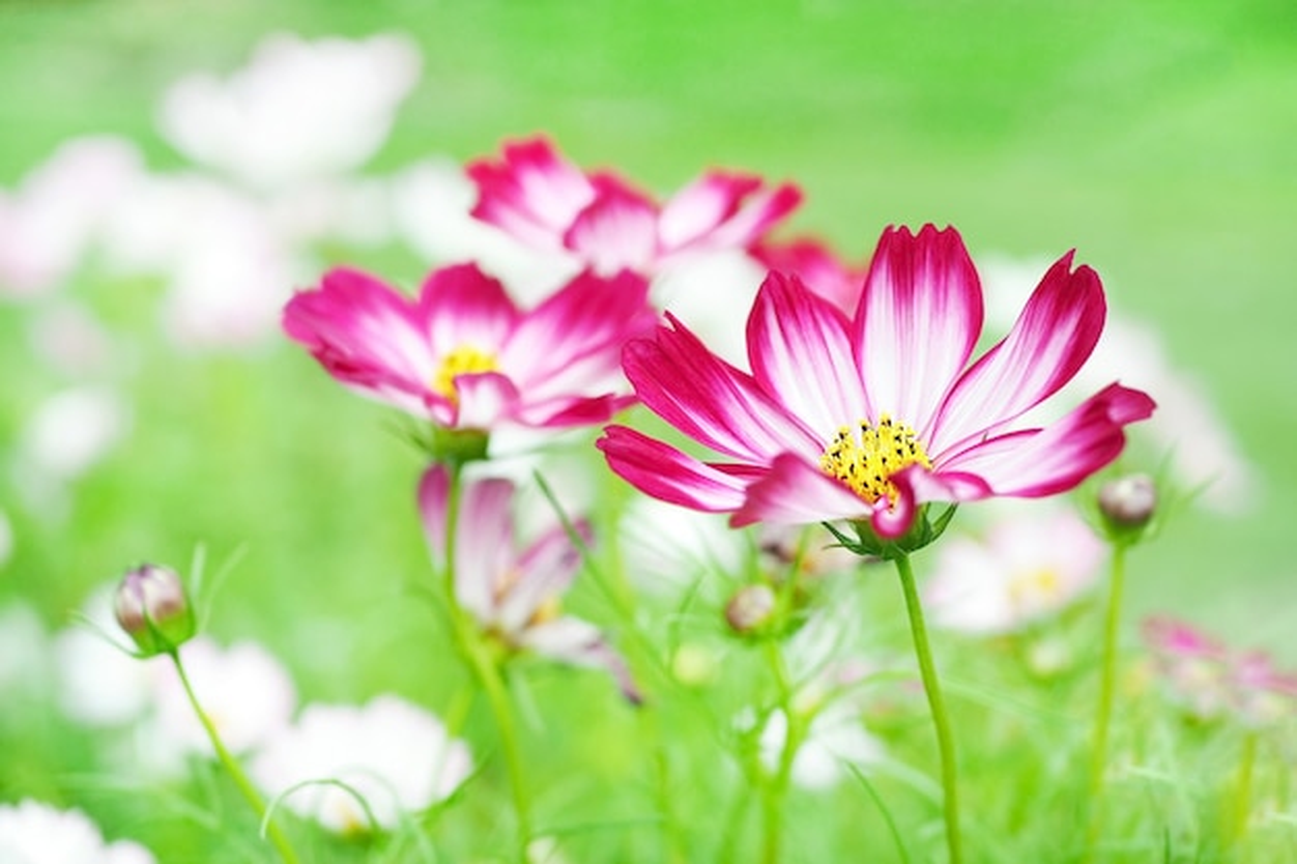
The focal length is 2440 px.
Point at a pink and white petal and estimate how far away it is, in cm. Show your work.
Pixel: (1057, 446)
Edge pixels: (943, 471), (1155, 405)
Apparent span = √((1155 − 943)² + (471 − 405)²) = 222 px
Actual span ≈ 2.8 cm
Depth = focal length × actual span ÷ apparent span = 2440 × 2.8 ÷ 222 = 30.8 cm
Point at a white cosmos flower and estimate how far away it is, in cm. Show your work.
Pixel: (293, 108)
Edge pixels: (168, 139), (417, 77)
Apparent span = √((417 − 168)² + (139 − 77)²) = 257 px
Actual span ≈ 7.1 cm
Depth = focal length × actual span ÷ apparent span = 2440 × 7.1 ÷ 257 = 67.4 cm
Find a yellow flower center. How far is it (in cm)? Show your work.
Pixel: (873, 456)
Edge pixels: (821, 469), (923, 446)
Apparent span = √((923 − 821)² + (469 − 446)²) = 105 px
Actual span ≈ 1.4 cm
Depth = focal length × actual span ÷ apparent span = 2440 × 1.4 ÷ 105 = 32.5 cm
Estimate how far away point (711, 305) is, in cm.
61.5
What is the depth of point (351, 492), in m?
0.831
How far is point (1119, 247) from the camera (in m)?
0.874
